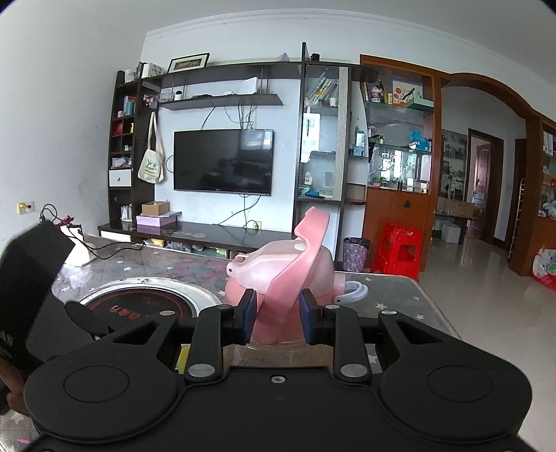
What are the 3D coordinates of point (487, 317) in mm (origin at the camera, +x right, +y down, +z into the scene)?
(1739, 724, 1549)

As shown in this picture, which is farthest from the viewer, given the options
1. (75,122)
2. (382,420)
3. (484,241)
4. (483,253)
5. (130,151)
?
(484,241)

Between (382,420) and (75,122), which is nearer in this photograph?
(382,420)

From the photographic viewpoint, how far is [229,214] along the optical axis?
105.87 inches

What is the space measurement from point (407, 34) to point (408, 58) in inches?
13.01

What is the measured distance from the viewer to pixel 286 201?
2.55 meters

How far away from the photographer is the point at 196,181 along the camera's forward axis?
259.4 cm

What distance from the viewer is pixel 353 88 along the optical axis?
209.8cm

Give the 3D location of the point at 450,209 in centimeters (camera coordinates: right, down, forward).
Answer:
(285.2, -34.9, 362.1)

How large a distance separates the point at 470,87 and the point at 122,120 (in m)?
4.00

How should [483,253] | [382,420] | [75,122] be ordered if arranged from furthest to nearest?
[483,253] > [75,122] > [382,420]

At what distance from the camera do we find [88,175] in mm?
2120

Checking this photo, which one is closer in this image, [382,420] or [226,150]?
[382,420]

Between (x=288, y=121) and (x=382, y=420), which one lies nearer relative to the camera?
(x=382, y=420)

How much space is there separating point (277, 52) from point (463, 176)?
12.510 ft

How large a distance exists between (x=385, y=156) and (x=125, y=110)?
2815 millimetres

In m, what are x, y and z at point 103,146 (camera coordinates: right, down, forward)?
(-1.899, -0.915, 2.248)

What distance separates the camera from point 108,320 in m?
0.38

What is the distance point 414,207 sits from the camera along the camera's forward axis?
2332 mm

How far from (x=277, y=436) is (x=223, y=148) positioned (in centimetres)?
263.5

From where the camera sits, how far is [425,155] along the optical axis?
7.720 ft

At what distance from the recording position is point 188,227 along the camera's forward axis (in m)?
2.58

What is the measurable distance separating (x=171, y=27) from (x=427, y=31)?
118.11 inches
